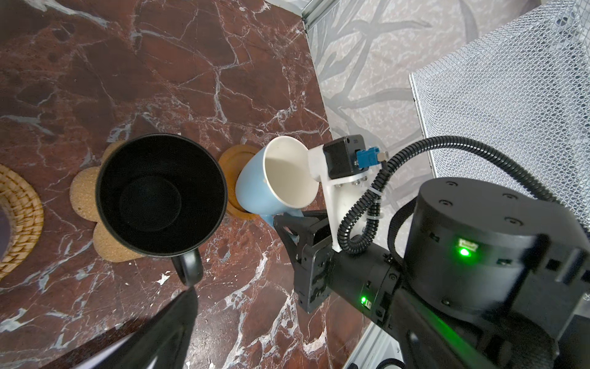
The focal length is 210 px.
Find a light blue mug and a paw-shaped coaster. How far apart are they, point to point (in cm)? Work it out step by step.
Light blue mug: at (255, 185), depth ≈ 24.1 cm
Paw-shaped coaster: at (84, 194), depth ≈ 20.1 cm
Offset across the image ≈ 15.8 cm
Depth offset = 24.1 - 20.1 = 4.0 cm
Distance = √(offset across the image² + depth offset²) = √(15.8² + 4.0²) = 16.3 cm
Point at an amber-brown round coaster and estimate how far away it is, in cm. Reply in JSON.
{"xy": [233, 160], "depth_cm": 30.9}
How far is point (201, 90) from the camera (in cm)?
30.2
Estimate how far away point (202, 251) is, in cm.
27.1
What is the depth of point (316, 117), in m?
0.48
